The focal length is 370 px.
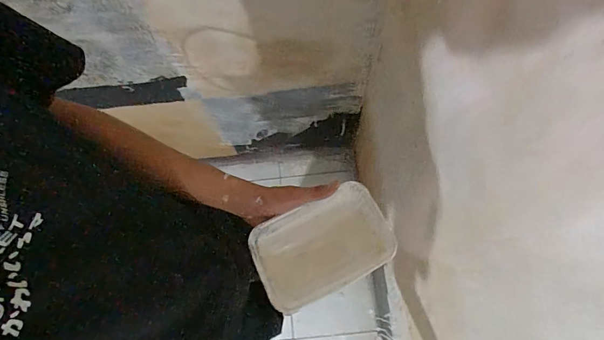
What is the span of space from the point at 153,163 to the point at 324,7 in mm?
464

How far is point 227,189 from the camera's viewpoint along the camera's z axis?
0.481 meters

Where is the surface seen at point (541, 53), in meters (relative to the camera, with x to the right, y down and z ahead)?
(0.175, -0.085, 0.271)

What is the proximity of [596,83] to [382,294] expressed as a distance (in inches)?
44.82

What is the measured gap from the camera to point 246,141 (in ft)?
4.241

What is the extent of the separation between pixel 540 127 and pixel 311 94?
2.572 ft

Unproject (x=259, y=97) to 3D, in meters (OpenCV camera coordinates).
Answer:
(-0.118, -0.200, 1.026)

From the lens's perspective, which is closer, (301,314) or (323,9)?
(323,9)

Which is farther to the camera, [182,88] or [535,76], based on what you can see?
[182,88]

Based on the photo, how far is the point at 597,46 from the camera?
22.0 centimetres

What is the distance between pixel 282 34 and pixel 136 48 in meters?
0.311

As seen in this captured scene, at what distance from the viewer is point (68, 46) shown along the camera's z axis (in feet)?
1.182

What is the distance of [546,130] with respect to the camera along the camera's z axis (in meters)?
0.277

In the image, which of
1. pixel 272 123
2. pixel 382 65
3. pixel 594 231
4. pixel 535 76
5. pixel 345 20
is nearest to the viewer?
pixel 594 231

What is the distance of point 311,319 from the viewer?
1.285 metres

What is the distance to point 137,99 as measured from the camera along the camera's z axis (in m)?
0.946

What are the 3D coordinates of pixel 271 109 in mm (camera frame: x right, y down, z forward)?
(-90, -179, 1096)

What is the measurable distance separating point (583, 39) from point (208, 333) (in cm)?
48.3

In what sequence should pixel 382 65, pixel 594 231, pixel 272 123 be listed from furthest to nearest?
pixel 272 123
pixel 382 65
pixel 594 231

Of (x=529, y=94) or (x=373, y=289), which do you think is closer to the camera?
(x=529, y=94)

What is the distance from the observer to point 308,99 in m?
1.052

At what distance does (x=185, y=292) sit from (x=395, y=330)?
0.701 meters

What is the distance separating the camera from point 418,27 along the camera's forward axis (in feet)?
2.575
